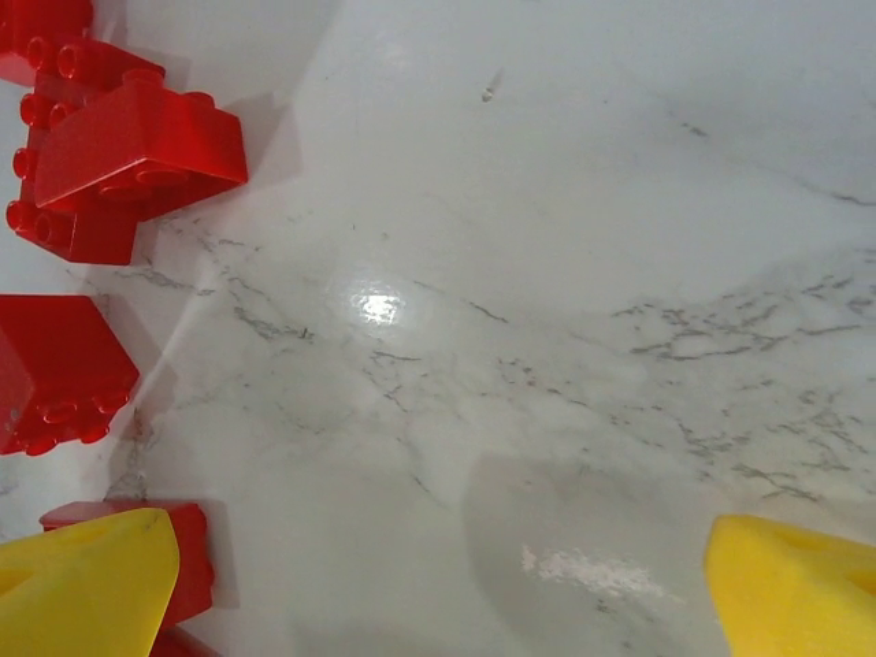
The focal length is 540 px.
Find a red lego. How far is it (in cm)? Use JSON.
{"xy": [69, 375], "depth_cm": 15.8}
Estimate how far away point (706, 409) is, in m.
0.102
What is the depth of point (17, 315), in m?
0.162
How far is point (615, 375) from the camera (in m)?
0.110
